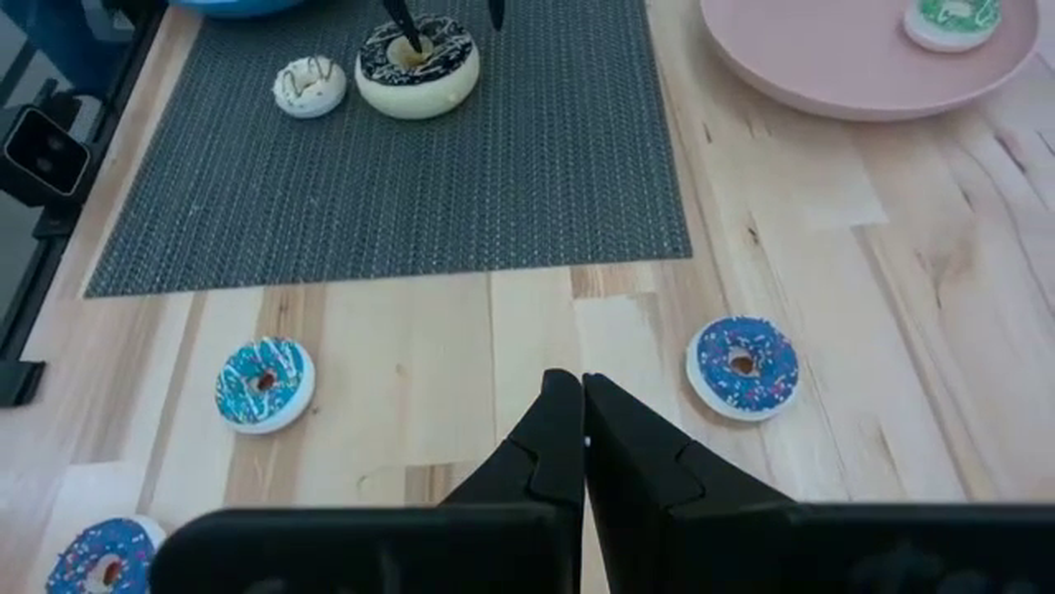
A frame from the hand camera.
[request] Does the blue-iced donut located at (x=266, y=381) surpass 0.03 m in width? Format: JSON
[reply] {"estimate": true}
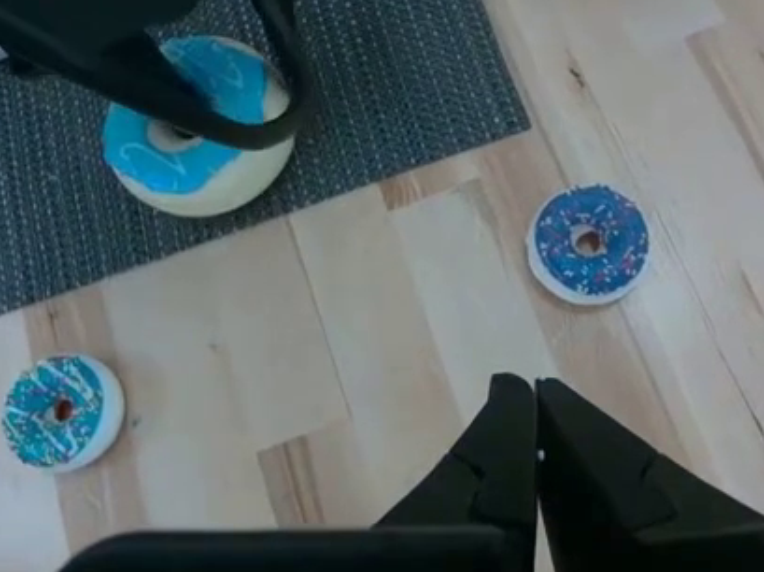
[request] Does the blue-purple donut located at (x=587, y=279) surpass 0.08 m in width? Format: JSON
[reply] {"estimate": false}
